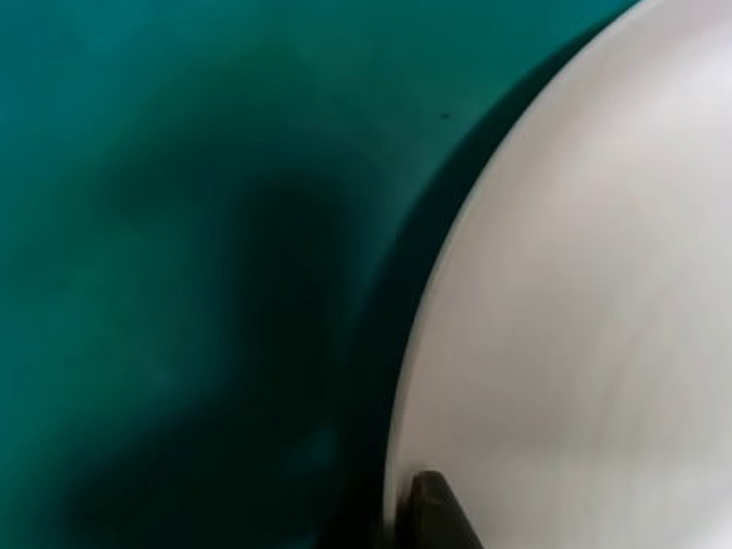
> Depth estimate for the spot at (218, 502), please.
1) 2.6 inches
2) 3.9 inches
2) 3.9 inches
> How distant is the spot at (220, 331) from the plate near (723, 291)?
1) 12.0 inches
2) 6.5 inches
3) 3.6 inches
3) 3.6 inches
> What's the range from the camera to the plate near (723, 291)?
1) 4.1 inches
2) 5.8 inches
1) 4.1 inches
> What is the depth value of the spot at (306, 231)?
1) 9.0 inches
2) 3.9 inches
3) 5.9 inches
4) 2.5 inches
2) 3.9 inches
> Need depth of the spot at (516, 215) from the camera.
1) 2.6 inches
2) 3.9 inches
2) 3.9 inches
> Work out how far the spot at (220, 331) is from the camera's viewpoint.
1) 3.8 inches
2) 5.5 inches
1) 3.8 inches
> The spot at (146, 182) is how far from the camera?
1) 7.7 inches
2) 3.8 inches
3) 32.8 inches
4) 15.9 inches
2) 3.8 inches
